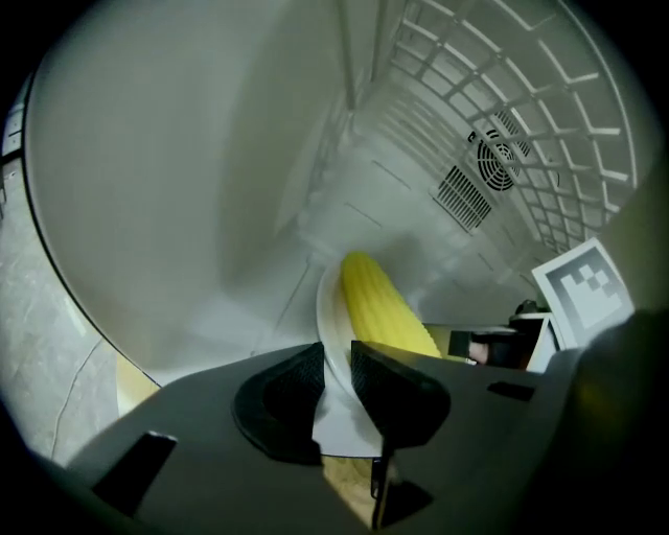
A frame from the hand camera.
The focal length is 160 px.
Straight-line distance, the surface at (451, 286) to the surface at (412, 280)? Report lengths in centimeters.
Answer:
7.4 cm.
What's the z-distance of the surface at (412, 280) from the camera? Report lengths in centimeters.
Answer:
23.2 cm.
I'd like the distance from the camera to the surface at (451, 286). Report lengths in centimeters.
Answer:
22.9 cm.
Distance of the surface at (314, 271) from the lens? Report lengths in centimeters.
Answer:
17.7 cm.
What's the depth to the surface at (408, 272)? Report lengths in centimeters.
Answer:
22.6 cm.
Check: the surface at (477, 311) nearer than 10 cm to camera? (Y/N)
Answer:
N.
